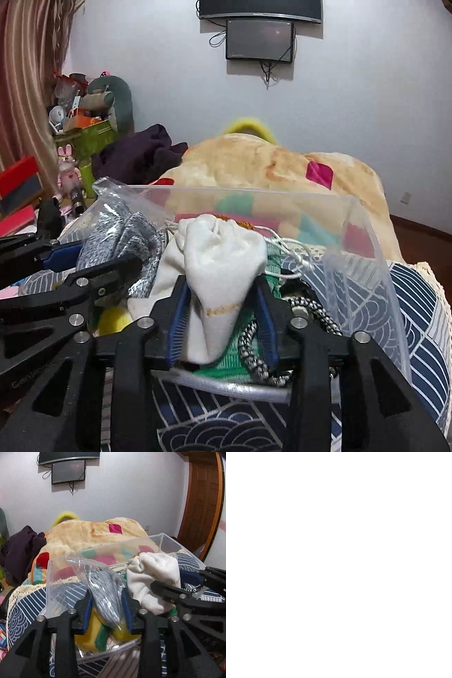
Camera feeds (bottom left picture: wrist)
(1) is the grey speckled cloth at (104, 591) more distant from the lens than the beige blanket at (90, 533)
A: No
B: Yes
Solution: A: No
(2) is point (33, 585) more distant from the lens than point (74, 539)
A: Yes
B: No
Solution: B: No
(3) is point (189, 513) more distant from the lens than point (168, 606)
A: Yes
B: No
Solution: A: Yes
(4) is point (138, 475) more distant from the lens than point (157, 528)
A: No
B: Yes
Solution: A: No
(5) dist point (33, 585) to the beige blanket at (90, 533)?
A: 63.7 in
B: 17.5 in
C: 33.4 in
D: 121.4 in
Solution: B: 17.5 in
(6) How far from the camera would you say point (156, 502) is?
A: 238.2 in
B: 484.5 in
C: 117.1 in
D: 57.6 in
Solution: D: 57.6 in
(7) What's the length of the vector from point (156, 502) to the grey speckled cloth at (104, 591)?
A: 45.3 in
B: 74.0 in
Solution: B: 74.0 in
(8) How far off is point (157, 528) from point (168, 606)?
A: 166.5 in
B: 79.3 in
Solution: B: 79.3 in
